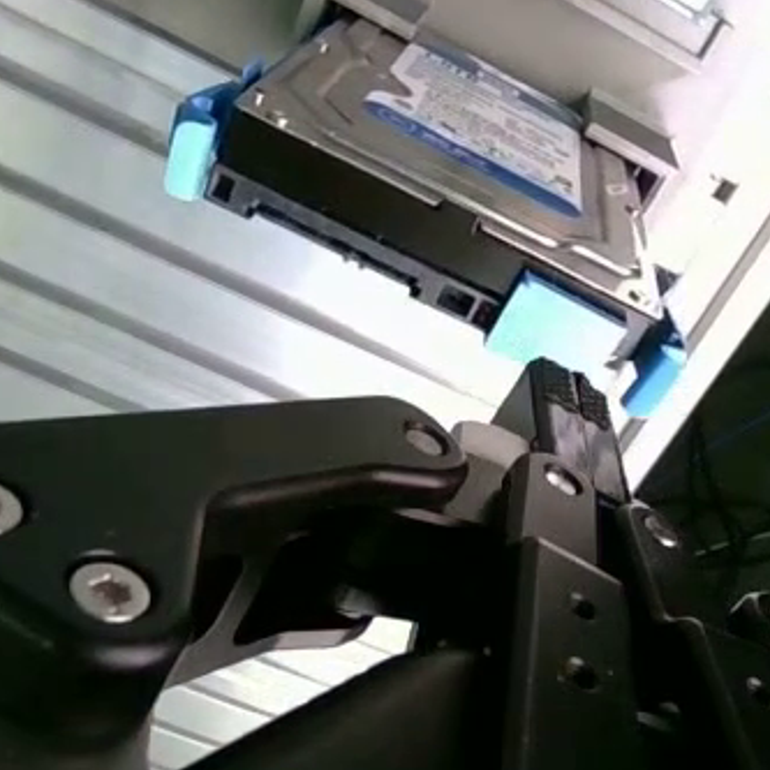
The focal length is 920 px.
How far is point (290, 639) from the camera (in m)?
0.107
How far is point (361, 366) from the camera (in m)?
0.387
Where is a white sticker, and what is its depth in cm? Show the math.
Position in the image: (463, 107)
Opposite edges: (391, 70), (581, 170)
Size in the image = √((581 - 391)² + (170 - 70)²) = 215 px
Actual size ≈ 5.8 cm
Distance from the camera = focal length · actual size / size in the image = 920 · 5.8 / 215 = 24.8 cm
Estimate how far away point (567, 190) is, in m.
0.237
